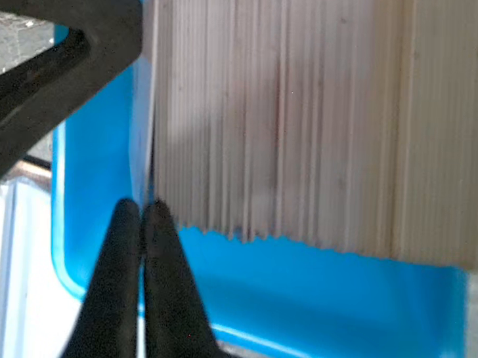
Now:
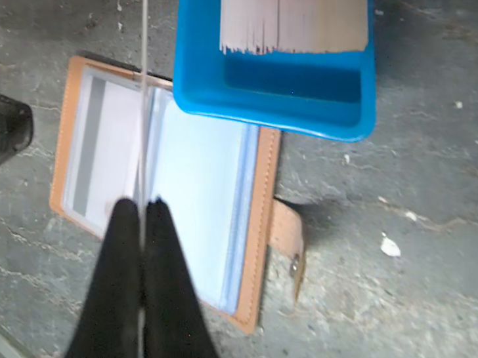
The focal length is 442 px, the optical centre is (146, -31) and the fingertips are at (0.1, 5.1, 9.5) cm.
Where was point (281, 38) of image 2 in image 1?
[283, 223]
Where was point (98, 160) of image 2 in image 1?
out of view
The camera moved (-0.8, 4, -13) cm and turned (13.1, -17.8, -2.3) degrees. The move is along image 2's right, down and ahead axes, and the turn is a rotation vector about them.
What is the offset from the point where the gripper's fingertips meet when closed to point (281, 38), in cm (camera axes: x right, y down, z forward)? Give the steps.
Same point in image 1: (283, 223)
Lens distortion: small
Corrected for the turn = (283, 223) rotated by (-13.1, 17.8, 2.3) degrees = (490, 463)
Disparity in y = 463 - 38 = 425 px
Pixels from centre = 463 - (-31) = 494 px
Depth = (focal length × move down - pixels from centre × move ahead) / disparity = (442 × 4 - 494 × (-13)) / 425 = (1768 - (-6422)) / 425 = 8190 / 425 = 19.3 cm
Right of the camera ≈ 5.9 cm
Down from the camera ≈ 2.8 cm
From the fingertips = (right, down, depth) - fingertips = (5.9, 2.8, 19.3) - (0.1, 5.1, 9.5) = (5.8, -2.3, 9.8) cm
Between the fingers? no
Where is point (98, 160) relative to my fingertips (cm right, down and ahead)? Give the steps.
Same point in image 1: out of view, so can't triangulate
Depth ≈ 29.7 cm
Right of the camera ≈ -3.2 cm
Down from the camera ≈ 12.0 cm
From the fingertips = (right, down, depth) - fingertips = (-3.2, 12.0, 29.7) - (0.1, 5.1, 9.5) = (-3.3, 6.9, 20.2) cm
Between the fingers? no
